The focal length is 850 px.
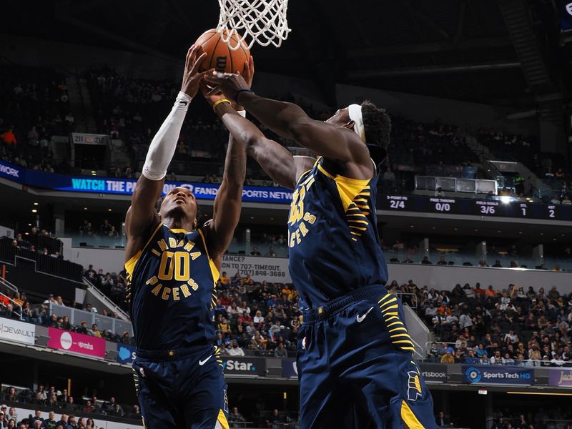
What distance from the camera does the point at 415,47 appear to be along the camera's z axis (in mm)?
41969

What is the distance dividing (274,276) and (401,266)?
17.8ft

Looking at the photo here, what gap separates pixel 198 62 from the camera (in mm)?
5918

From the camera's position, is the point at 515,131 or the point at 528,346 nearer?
the point at 528,346

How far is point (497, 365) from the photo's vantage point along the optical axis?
93.0 feet

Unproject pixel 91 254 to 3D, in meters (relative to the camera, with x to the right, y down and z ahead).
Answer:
(-7.64, 1.58, 33.12)

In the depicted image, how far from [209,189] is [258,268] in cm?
392

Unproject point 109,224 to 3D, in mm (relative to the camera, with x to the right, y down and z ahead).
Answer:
(-7410, 436, 35531)

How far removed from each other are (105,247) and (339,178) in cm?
2944

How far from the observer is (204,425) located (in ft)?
18.4

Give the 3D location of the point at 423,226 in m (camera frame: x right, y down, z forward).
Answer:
(6.49, 0.56, 39.88)

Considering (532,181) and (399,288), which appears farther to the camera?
(532,181)

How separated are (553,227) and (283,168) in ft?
118

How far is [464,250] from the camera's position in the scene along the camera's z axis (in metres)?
40.9

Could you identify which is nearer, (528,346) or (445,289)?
(528,346)

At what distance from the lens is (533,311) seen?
1266 inches

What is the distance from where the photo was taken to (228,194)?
6.29m

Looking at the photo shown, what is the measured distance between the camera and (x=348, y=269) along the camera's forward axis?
4.77 meters

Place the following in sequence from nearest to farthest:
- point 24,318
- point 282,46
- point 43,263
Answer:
point 24,318
point 43,263
point 282,46

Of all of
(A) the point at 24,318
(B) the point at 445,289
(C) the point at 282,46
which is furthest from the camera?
(C) the point at 282,46

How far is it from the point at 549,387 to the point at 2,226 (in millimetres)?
22410

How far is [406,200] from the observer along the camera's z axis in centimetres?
3762

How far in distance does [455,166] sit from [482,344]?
489 inches
